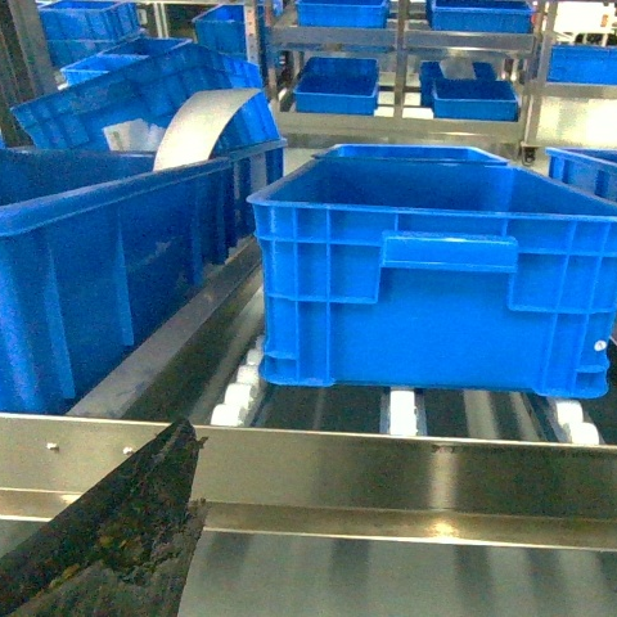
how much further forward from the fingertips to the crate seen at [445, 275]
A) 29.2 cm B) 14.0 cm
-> A) 29.2 cm
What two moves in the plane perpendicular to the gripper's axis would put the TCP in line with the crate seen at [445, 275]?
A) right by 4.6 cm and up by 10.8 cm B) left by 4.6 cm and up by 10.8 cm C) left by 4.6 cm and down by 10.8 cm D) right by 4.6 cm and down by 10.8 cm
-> D) right by 4.6 cm and down by 10.8 cm
